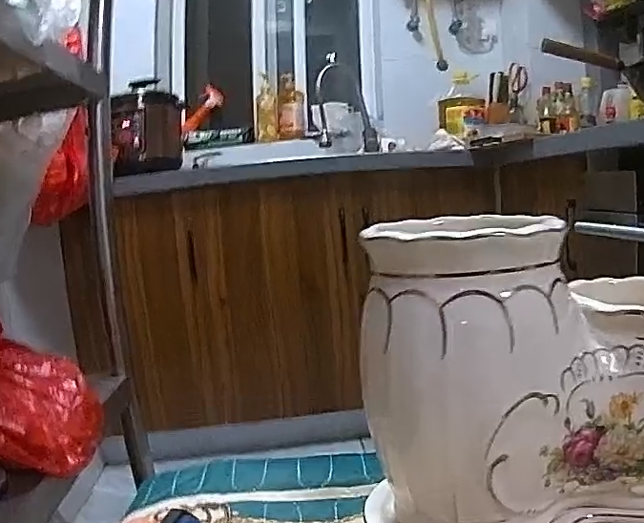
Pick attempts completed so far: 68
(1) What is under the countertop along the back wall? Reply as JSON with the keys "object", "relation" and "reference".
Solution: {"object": "wooden cabinets", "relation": "under", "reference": "countertop"}
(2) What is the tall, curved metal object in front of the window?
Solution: A kitchen faucet
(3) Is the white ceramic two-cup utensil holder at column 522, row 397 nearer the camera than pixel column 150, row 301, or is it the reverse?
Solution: The white ceramic two-cup utensil holder at column 522, row 397.
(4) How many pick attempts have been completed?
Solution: 68 pick attempts have been completed so far.
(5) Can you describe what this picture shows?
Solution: A kitchen seen from low down, with a white floral ceramic container in front, wooden cabinets and a cluttered counter behind it, and a metal rack with plastic bags on the left.
